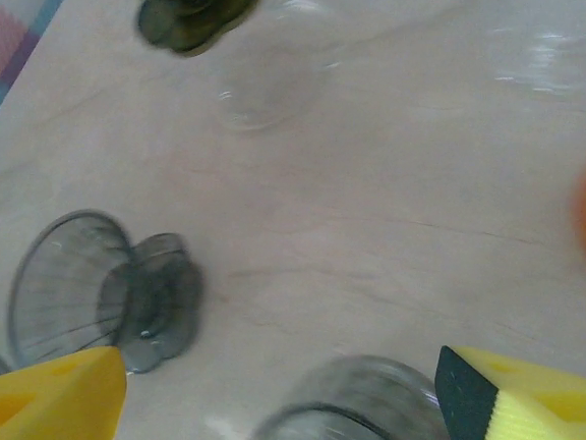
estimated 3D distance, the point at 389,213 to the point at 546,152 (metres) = 0.095
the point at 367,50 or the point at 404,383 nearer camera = point at 404,383
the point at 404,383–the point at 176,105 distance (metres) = 0.293
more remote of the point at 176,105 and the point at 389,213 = point at 176,105
